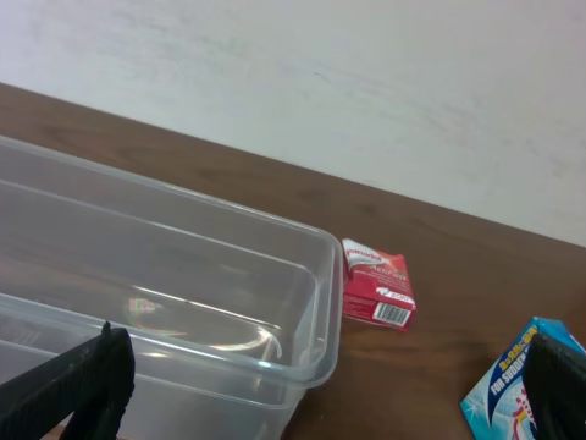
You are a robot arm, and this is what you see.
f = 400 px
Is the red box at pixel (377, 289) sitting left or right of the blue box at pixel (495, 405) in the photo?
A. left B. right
A
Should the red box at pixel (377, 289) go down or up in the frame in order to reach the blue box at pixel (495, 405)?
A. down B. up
A
